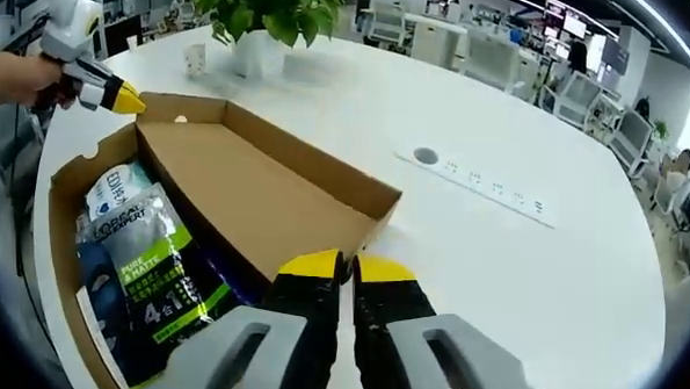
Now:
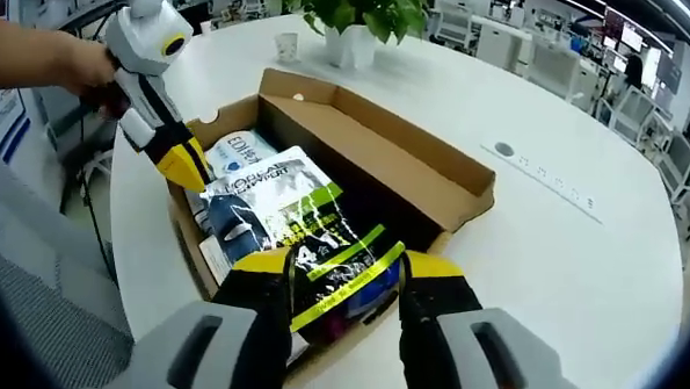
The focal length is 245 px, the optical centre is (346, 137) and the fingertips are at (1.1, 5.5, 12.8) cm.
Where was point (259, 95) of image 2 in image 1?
[135, 124]
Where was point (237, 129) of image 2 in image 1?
[118, 163]
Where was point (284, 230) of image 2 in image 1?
[135, 284]
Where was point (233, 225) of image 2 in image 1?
[96, 276]
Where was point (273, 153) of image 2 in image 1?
[139, 191]
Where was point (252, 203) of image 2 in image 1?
[112, 252]
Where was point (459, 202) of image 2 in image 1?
[351, 230]
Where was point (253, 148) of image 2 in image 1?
[124, 185]
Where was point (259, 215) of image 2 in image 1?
[116, 265]
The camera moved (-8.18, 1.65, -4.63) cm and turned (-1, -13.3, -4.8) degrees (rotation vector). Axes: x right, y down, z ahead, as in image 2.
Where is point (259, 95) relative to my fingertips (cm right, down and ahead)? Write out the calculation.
Same point in image 1: (135, 124)
Lens distortion: too large to triangulate
Depth by eye ≈ 32.0 cm
Right of the camera ≈ -12.0 cm
Down from the camera ≈ -5.7 cm
From the fingertips = (right, down, depth) - fingertips = (-12.0, -5.7, 32.0) - (1.1, 5.5, 12.8) = (-13.1, -11.2, 19.2) cm
If I closed now, would that point be between the fingertips? no
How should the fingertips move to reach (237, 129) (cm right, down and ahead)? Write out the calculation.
Same point in image 1: (118, 163)
Lens distortion: too large to triangulate
Depth by eye ≈ 31.6 cm
Right of the camera ≈ -15.1 cm
Down from the camera ≈ -1.1 cm
From the fingertips = (right, down, depth) - fingertips = (-15.1, -1.1, 31.6) - (1.1, 5.5, 12.8) = (-16.2, -6.6, 18.8) cm
If I closed now, would that point be between the fingertips? no
